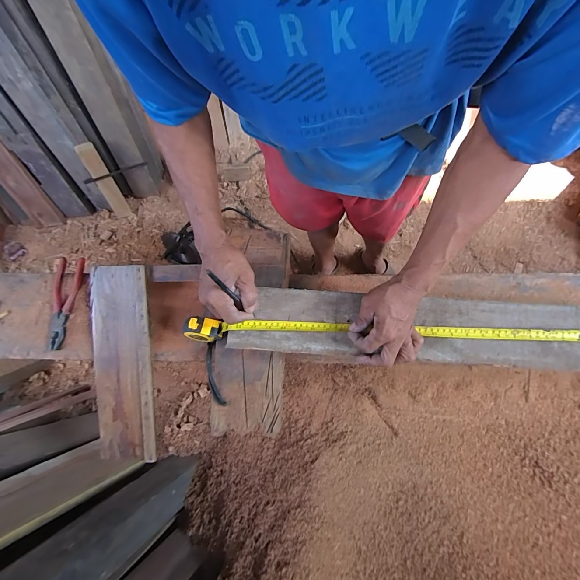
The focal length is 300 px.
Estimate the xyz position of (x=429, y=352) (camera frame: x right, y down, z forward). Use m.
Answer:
(0.231, 0.103, 0.496)

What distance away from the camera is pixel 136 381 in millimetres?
586

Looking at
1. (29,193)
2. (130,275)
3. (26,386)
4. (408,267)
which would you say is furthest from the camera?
(29,193)

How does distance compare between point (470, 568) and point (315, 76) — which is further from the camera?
point (470, 568)

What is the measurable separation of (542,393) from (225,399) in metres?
0.748

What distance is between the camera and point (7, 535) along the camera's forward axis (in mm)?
601

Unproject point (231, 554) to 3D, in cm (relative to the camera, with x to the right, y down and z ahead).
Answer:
(-12.6, 57.0, 64.7)

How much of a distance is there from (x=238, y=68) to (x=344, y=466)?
2.520ft

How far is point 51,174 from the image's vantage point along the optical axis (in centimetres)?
115.0

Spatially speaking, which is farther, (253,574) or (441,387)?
(441,387)

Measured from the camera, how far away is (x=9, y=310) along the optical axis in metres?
0.619

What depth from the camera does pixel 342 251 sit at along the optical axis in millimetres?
1263

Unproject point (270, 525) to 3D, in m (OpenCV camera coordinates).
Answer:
(-0.043, 0.513, 0.654)

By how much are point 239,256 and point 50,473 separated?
76.2cm

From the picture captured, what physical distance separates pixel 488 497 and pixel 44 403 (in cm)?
119.5

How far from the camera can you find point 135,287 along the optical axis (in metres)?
0.571

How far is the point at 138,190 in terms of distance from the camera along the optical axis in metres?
1.333

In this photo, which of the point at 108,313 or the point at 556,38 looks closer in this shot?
the point at 556,38

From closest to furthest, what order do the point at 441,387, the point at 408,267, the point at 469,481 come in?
1. the point at 408,267
2. the point at 469,481
3. the point at 441,387

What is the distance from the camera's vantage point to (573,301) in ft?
1.829

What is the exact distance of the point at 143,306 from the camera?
573 millimetres

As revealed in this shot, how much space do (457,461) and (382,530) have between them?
0.218 m

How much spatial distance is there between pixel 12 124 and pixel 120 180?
0.351m
